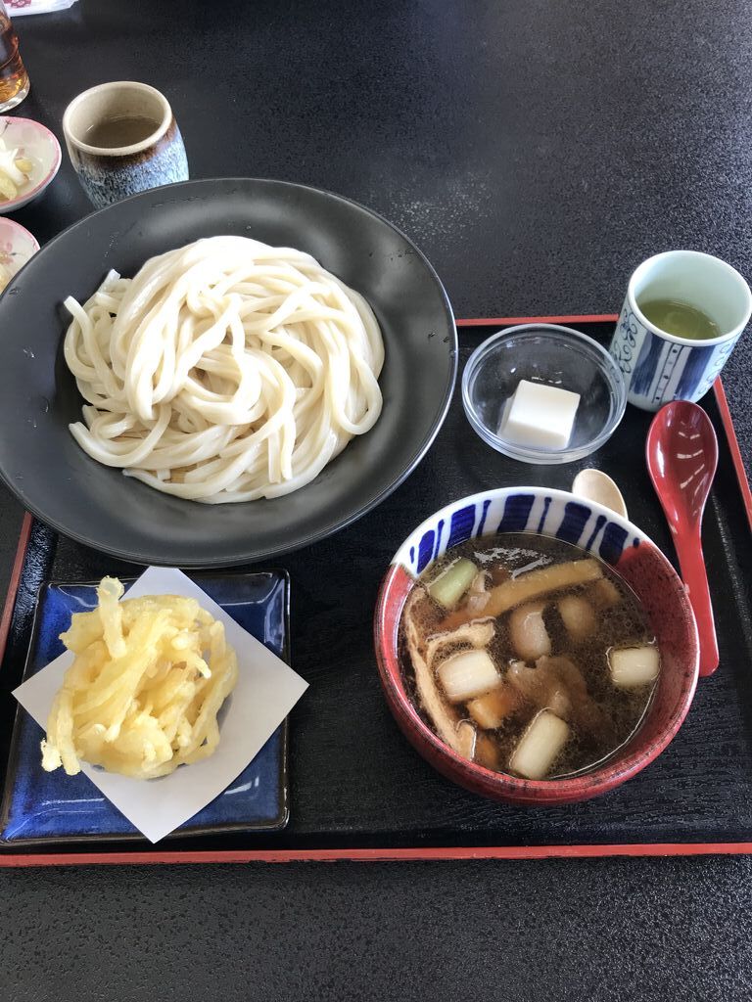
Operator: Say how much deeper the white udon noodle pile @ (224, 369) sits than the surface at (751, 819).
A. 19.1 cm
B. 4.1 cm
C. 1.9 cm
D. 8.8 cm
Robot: D.
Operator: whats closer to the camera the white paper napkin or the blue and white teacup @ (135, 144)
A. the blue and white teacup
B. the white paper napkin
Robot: B.
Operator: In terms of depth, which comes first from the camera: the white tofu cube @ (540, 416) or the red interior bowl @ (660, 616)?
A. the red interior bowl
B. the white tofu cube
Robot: A.
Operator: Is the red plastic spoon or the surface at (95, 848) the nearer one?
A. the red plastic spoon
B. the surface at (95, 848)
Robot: B.
